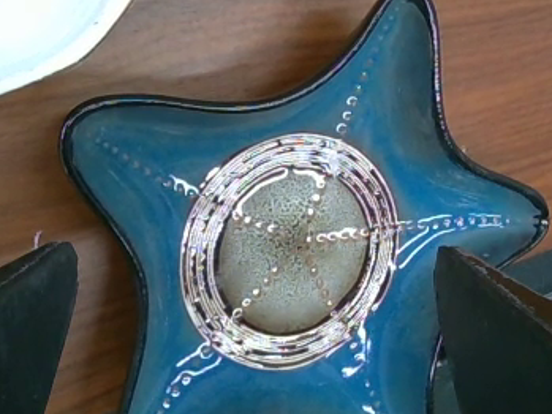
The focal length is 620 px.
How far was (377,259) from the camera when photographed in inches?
11.35

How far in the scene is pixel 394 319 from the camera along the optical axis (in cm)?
29.2

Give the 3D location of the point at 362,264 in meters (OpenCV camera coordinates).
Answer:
(0.040, 0.026, 0.286)

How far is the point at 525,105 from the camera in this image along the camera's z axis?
0.318 m

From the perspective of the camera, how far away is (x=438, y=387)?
0.330m

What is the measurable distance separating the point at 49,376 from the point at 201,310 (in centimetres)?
12.5

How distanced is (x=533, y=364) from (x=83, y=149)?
15.3 cm

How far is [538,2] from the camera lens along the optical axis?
307mm

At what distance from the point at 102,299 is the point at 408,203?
0.462 feet

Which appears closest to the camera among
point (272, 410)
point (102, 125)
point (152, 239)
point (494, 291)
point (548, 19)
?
point (494, 291)

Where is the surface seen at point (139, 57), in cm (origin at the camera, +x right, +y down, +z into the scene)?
(-5.2, -5.8, 23.5)

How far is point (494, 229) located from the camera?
0.284 meters

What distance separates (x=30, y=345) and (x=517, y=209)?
0.738 feet

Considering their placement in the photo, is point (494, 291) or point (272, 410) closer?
point (494, 291)

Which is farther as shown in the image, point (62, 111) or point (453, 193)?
point (453, 193)

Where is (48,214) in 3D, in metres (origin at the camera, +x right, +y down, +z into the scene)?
(-0.086, 0.002, 0.235)

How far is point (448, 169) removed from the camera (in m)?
0.266

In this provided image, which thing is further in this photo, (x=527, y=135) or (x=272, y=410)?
(x=527, y=135)

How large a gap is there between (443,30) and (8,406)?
24.7cm

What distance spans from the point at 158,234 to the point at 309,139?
0.075 m

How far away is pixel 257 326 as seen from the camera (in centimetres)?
27.0

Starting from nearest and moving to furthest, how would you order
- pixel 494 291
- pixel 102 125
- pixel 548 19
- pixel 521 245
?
pixel 494 291 → pixel 102 125 → pixel 521 245 → pixel 548 19

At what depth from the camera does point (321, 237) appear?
0.275 m
